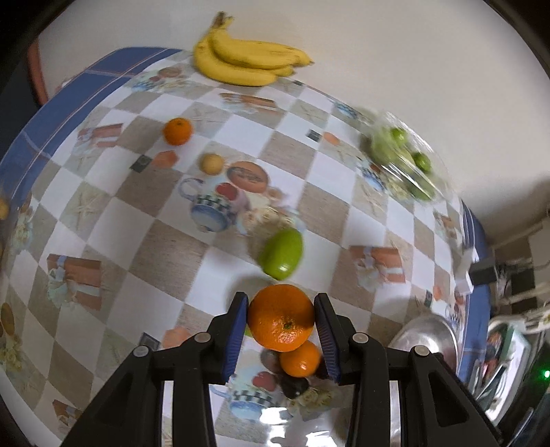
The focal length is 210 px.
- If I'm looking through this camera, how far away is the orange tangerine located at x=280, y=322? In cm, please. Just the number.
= 10
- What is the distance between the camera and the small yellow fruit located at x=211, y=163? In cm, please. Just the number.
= 21
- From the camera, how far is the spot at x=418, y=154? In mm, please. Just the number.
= 332
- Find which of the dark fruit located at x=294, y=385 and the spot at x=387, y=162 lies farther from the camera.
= spot at x=387, y=162
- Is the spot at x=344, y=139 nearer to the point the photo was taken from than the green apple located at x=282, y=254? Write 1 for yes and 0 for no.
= 0
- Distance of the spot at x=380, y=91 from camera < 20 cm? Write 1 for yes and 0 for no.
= 0
